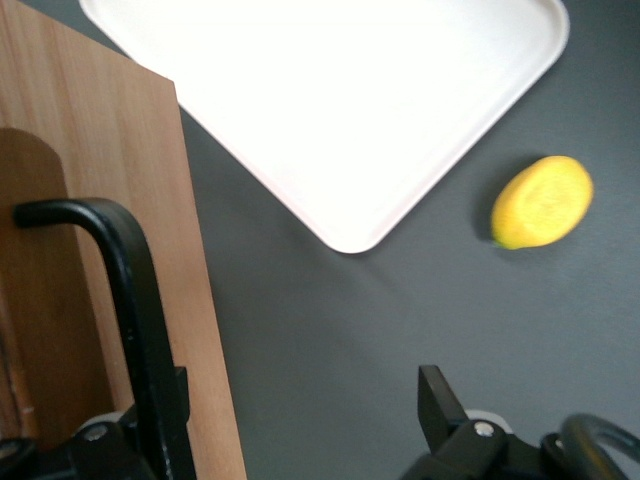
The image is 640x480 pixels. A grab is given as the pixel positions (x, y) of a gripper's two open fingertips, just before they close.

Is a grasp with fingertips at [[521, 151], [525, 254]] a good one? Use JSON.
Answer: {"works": true}

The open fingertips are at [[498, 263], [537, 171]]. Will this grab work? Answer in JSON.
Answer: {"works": false, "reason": "finger_hits_object"}

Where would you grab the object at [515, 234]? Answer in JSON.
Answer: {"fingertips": [[497, 169], [571, 232]]}

